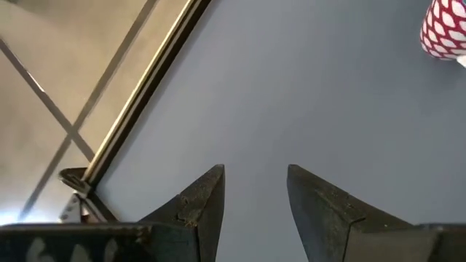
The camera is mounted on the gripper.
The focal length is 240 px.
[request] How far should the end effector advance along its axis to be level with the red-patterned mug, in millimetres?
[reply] 138mm in the pointing direction.
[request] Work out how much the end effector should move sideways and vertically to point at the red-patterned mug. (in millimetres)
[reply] 180mm right and 76mm up to line up with the red-patterned mug.
